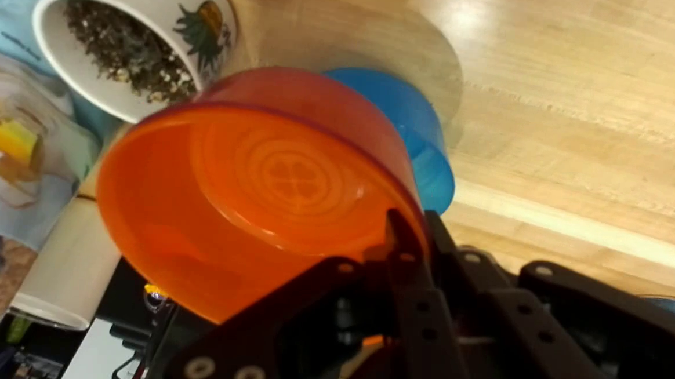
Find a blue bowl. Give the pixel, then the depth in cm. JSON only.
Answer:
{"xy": [411, 120], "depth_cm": 21.5}

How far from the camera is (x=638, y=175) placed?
0.257 meters

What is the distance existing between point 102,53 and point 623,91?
274 millimetres

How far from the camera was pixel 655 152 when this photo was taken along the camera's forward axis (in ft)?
0.789

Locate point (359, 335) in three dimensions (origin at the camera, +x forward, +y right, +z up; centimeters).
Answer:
(12.2, 0.6, -4.2)

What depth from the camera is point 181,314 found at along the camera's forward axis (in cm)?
227.6

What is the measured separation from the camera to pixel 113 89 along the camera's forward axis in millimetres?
241

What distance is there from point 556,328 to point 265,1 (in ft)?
0.665

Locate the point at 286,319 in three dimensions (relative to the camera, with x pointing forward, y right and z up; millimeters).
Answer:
(96, -11, -29)

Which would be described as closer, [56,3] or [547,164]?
[56,3]

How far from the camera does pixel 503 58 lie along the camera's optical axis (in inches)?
8.48

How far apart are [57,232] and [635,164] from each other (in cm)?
50.3

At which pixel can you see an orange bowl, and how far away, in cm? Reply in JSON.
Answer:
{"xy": [293, 181], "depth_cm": 20.0}

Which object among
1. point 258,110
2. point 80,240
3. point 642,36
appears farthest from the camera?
point 80,240

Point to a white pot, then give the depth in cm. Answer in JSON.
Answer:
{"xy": [185, 4], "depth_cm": 19.6}

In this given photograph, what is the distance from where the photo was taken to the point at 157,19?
0.604ft

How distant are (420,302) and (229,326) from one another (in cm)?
4.3

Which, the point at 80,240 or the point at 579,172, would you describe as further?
the point at 80,240

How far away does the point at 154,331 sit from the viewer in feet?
7.563

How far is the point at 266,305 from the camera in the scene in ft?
0.334
